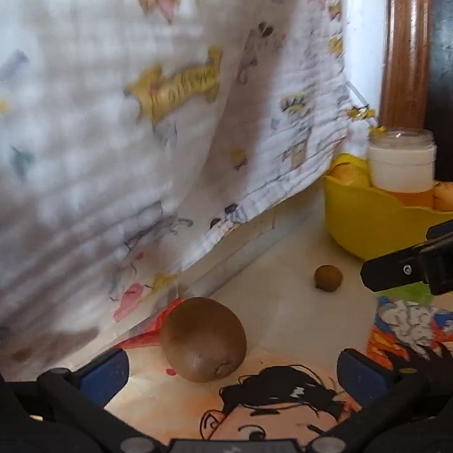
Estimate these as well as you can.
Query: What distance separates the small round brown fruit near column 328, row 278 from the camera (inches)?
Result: 12.6 inches
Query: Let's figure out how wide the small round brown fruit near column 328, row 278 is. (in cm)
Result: 3.1 centimetres
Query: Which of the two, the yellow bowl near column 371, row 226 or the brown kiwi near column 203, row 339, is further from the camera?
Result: the yellow bowl
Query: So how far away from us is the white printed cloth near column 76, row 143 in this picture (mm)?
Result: 86 millimetres
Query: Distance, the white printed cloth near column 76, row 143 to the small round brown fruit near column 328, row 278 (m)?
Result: 0.278 metres
